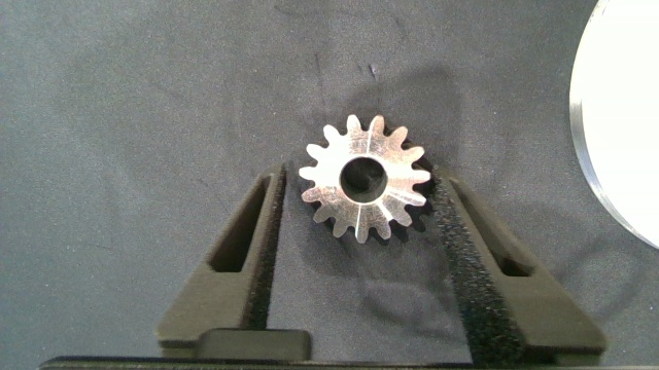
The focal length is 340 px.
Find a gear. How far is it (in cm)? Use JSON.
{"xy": [365, 178], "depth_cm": 13.0}
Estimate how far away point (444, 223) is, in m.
0.11
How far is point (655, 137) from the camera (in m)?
0.12
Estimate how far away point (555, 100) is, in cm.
12.2
